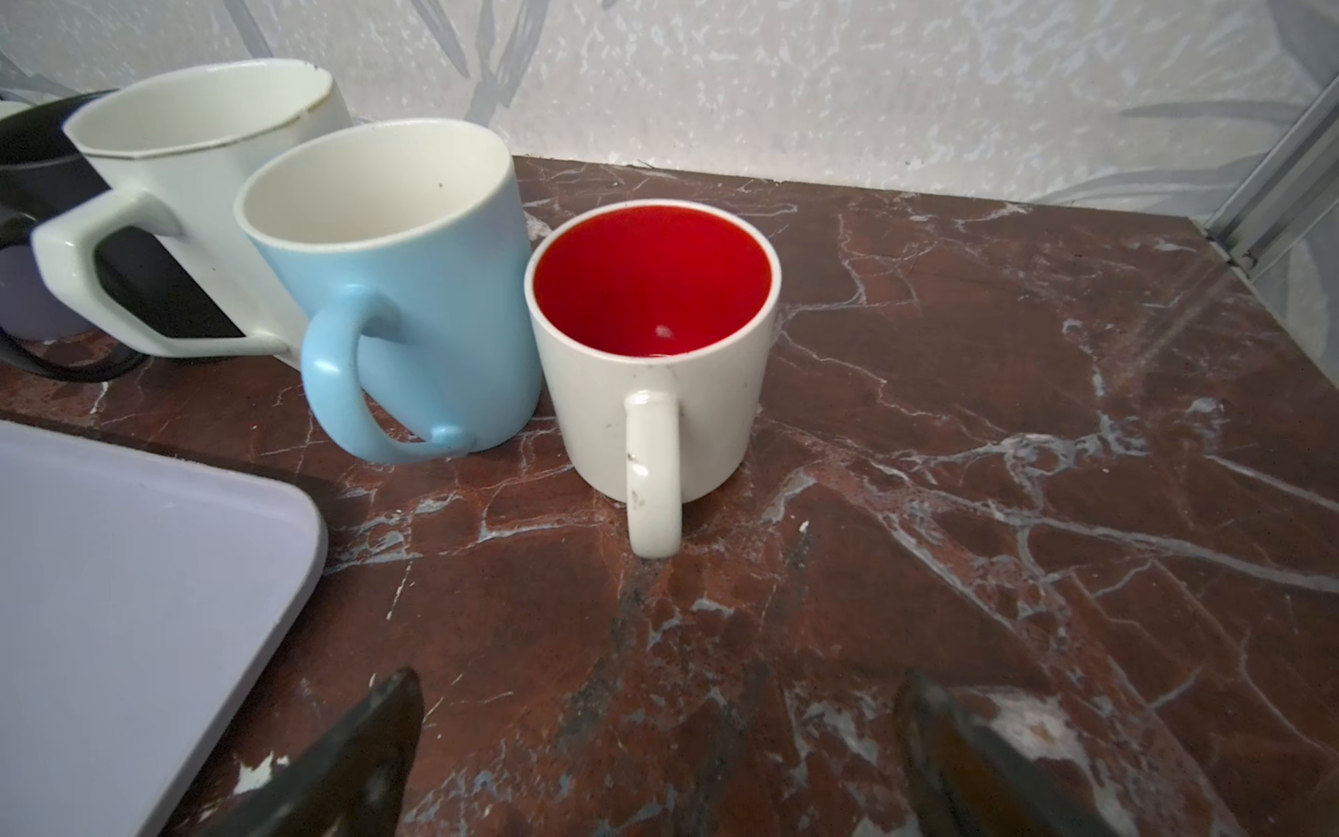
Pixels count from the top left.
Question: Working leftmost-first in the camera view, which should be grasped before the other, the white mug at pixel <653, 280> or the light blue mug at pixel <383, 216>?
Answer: The light blue mug.

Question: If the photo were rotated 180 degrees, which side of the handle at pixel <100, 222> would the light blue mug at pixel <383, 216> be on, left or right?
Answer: Left.

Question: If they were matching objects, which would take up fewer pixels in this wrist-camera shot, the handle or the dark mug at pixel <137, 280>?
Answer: The dark mug.

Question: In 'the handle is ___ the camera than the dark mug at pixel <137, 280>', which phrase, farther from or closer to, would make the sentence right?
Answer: Closer to.

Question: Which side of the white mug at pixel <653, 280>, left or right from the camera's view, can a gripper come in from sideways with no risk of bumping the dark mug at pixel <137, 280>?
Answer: Right.

